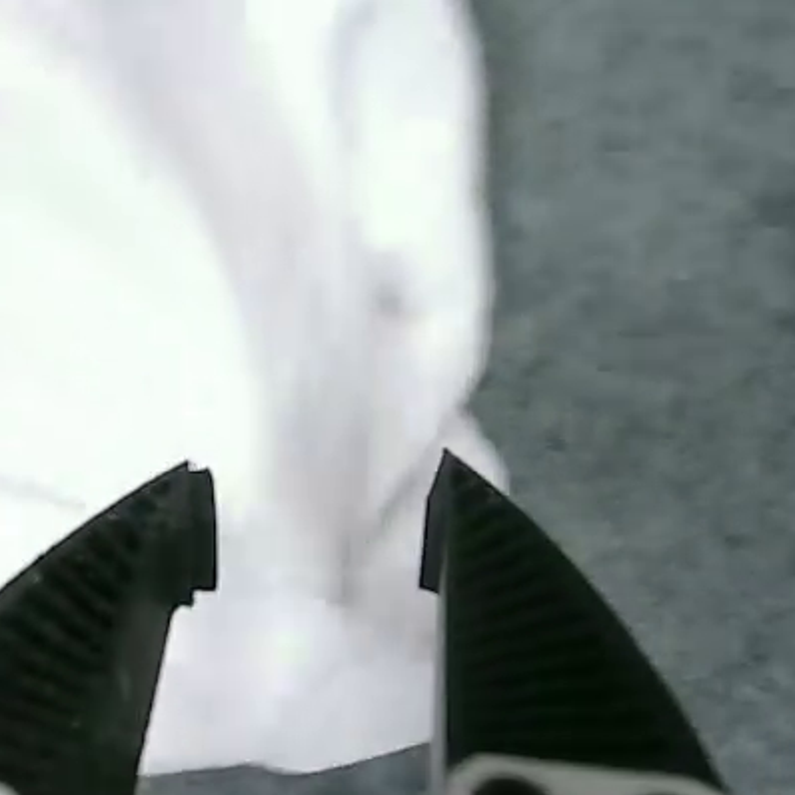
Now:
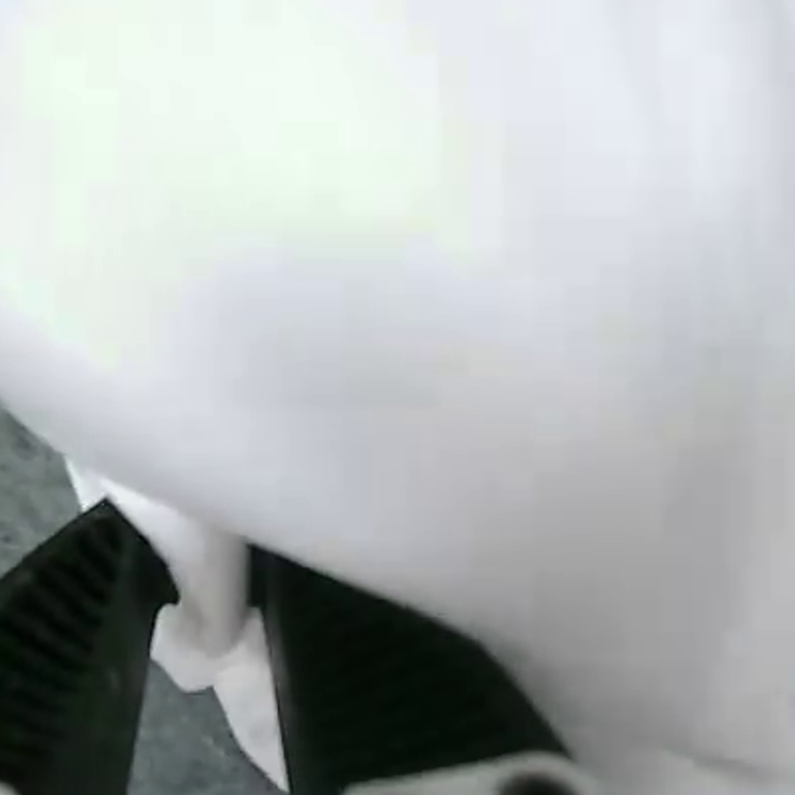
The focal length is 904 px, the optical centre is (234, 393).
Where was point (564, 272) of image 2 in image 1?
[163, 402]
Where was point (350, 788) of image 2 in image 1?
on the gripper
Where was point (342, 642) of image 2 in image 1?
on the gripper
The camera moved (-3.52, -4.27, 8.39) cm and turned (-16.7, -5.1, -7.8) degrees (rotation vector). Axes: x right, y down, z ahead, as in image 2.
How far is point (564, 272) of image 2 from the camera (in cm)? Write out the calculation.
Match in image 1: (163, 402)
Lens distortion: small
Without the rotation = (163, 402) rotated by (16.7, 5.1, 7.8) degrees = (261, 128)
Parallax in x = 261 - 564 = -303 px
Pixels from centre = 261 - 234 = 27 px
Depth = (focal length * move right - pixels from centre * move ahead) / parallax = (904 * (-3.52) - 27 * 8.39) / (-303) = (-3182.08 - 226.53) / (-303) = -3408.61 / (-303) = 11.2 cm
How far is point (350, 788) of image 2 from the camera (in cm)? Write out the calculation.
Match in image 1: it moves with the camera, so can't triangulate
Depth by eye ~ 8.1 cm
